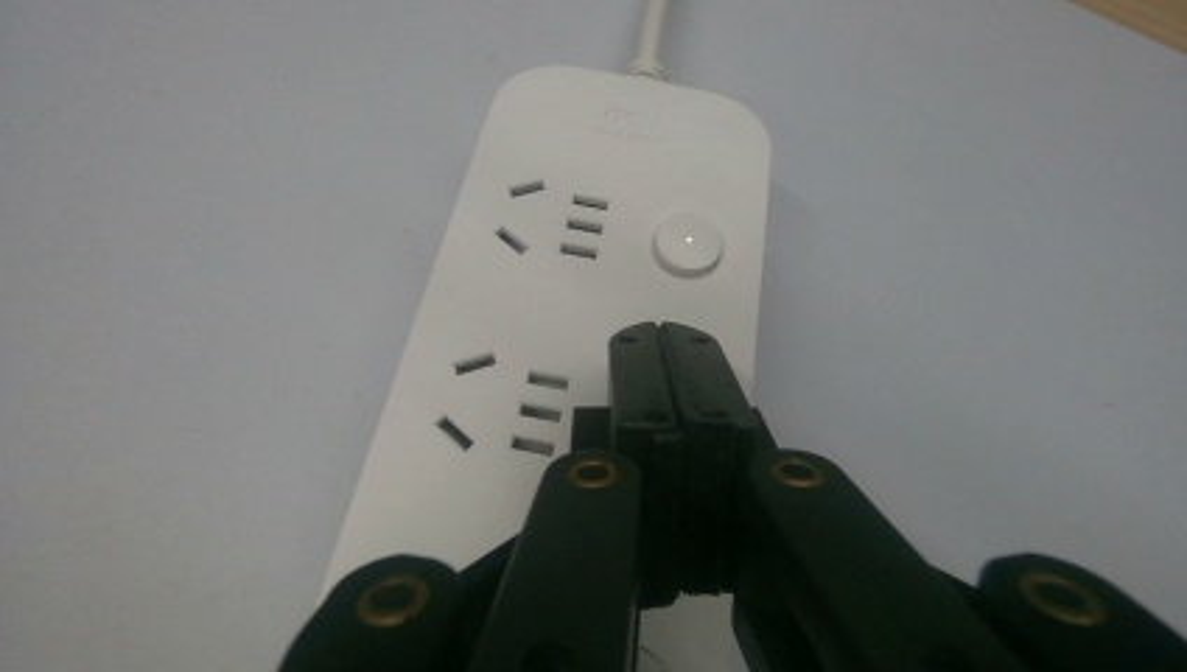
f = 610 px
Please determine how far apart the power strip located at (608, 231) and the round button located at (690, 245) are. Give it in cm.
roughly 1.7 cm
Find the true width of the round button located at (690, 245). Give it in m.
It measures about 0.015 m.
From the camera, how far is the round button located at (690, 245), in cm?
Roughly 12.7 cm.
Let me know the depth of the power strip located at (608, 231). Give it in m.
It's about 0.129 m away.
